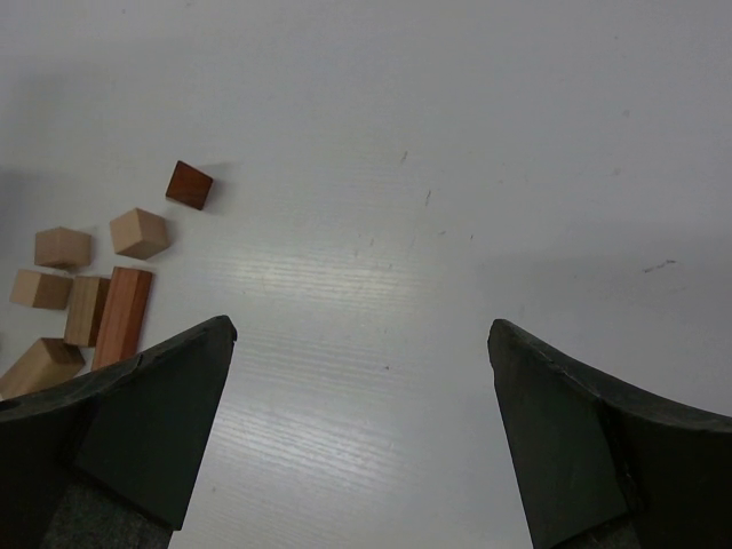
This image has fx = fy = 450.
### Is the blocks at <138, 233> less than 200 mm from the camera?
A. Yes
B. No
B

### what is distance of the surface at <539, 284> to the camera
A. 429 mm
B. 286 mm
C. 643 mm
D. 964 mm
B

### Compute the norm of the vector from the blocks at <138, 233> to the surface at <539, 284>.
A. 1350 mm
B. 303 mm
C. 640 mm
B

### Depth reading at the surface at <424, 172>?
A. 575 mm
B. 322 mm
B

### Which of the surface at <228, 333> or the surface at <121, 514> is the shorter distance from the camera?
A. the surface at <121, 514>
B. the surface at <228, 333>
A

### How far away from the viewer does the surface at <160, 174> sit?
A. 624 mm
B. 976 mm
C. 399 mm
C

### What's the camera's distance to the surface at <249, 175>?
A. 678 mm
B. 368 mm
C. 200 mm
B

